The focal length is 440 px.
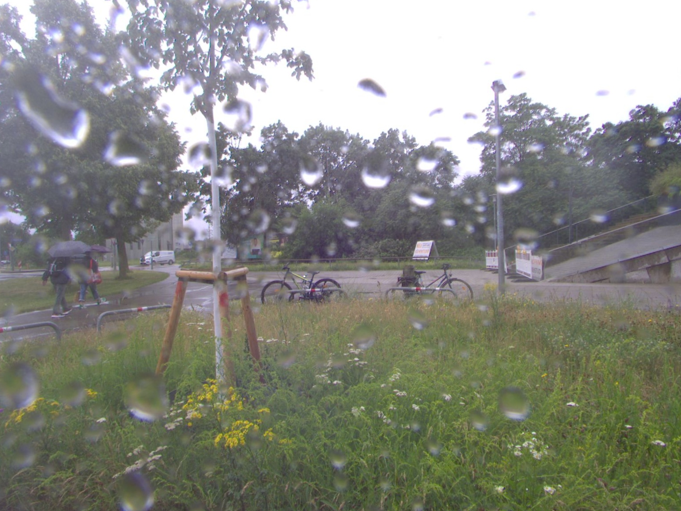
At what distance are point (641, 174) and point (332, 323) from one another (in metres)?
38.2

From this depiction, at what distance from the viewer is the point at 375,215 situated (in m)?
46.4

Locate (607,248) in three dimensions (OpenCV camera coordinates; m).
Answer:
(8.83, -0.21, 14.64)

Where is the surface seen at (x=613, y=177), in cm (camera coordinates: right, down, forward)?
(2202, -608, 3578)

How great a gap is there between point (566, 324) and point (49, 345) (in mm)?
6603

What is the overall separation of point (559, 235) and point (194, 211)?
36367 millimetres

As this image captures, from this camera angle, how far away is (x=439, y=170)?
46633mm

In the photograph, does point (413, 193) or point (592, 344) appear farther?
point (413, 193)

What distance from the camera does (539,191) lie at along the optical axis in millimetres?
39353

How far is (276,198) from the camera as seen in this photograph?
57.3 metres

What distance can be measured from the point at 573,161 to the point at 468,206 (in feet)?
32.9

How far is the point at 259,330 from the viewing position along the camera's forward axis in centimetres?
607

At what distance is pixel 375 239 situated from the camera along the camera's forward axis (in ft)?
143

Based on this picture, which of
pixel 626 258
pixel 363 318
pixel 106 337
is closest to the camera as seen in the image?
pixel 106 337

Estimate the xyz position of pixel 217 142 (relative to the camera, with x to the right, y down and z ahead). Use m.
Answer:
(-0.96, -0.85, 3.39)

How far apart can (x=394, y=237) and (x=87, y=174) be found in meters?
32.8

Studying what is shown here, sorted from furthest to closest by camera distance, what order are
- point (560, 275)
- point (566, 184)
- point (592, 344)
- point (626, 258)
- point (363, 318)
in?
point (566, 184) → point (560, 275) → point (626, 258) → point (363, 318) → point (592, 344)

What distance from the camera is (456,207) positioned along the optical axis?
1688 inches

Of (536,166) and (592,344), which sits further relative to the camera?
(536,166)

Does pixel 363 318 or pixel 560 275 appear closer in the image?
pixel 363 318

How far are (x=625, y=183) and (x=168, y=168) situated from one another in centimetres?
3473

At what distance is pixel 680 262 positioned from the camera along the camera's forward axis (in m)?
13.3

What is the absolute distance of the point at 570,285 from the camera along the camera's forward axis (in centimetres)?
1422
